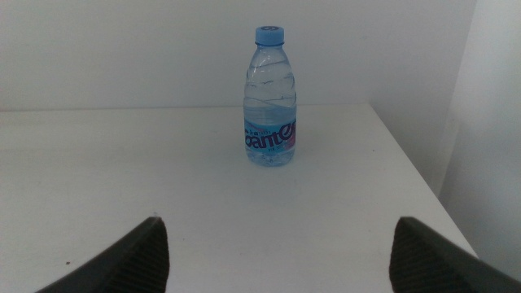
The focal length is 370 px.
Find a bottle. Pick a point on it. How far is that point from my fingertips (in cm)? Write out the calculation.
Where the fingertips would meet: pixel (281, 244), depth ≈ 11.9 cm
Bottle: pixel (270, 94), depth ≈ 41.6 cm
Forward = object depth - fingertip depth = 41.6 - 11.9 = 29.7 cm
Right of the fingertips ≈ 0.5 cm
Down from the fingertips ≈ -8.9 cm
Distance = sqrt(forward^2 + right^2 + down^2) = sqrt(29.7^2 + 0.5^2 + (-8.9)^2) = 31.0 cm
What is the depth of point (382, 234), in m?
0.36
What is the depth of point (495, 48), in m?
0.52
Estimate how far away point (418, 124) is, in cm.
66.0
